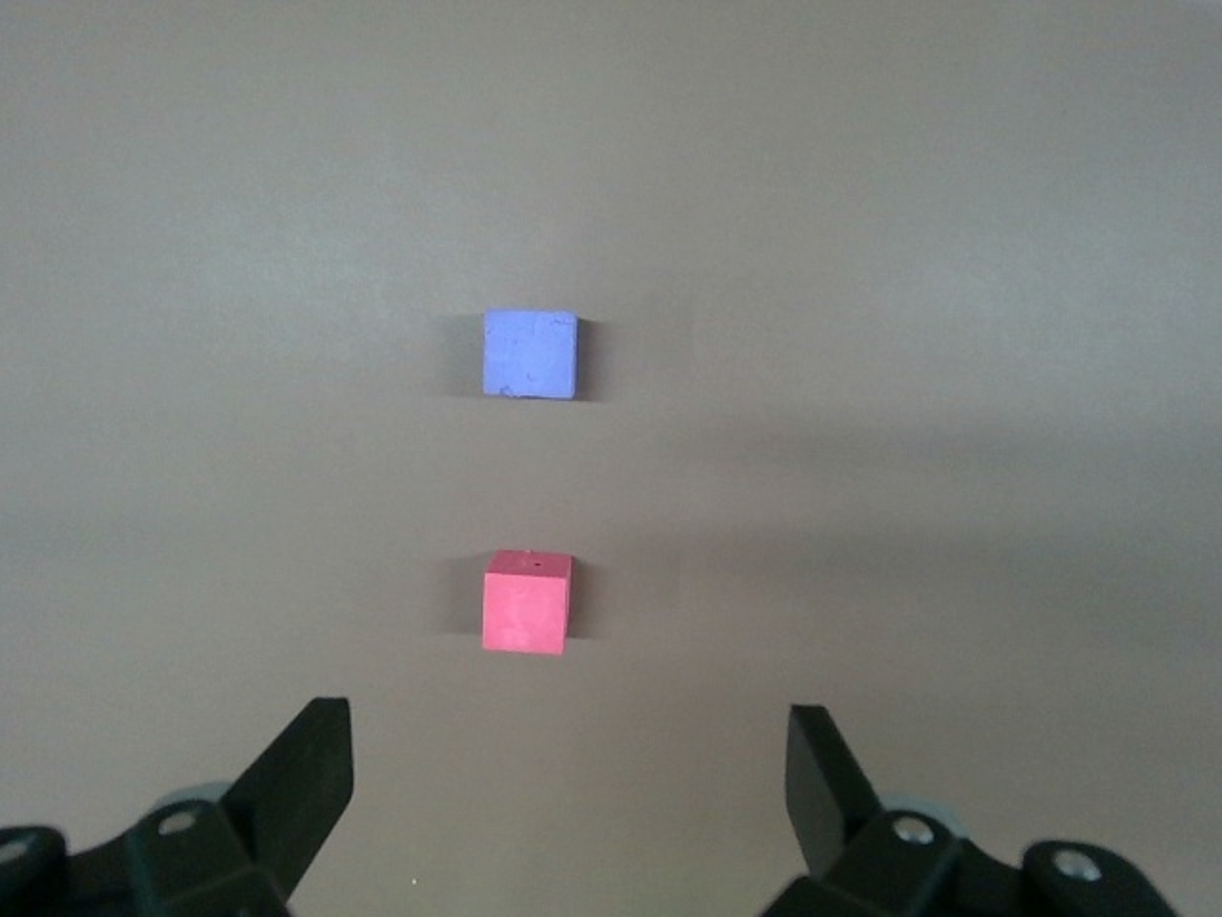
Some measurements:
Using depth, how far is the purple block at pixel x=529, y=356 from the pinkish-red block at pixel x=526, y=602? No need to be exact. That's roughly 18 cm.
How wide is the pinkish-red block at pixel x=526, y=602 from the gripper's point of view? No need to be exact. 6 cm
